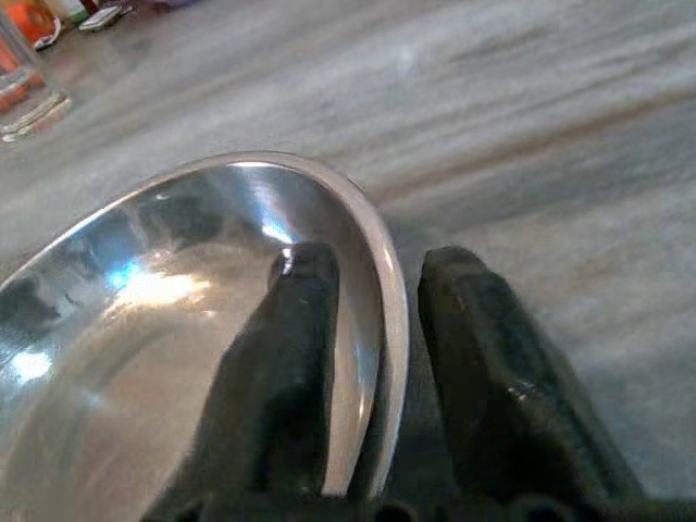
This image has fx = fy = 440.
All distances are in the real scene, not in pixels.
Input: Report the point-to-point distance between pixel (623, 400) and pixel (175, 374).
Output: Roughly 125 mm in a straight line.
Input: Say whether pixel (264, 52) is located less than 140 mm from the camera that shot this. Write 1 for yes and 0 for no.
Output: 0
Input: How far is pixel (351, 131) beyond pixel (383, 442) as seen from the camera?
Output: 111 mm behind.
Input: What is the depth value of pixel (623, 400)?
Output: It's 85 mm away.
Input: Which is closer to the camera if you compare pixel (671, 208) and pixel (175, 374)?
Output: I'd say pixel (671, 208).
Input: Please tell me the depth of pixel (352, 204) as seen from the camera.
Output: Maybe 123 mm.
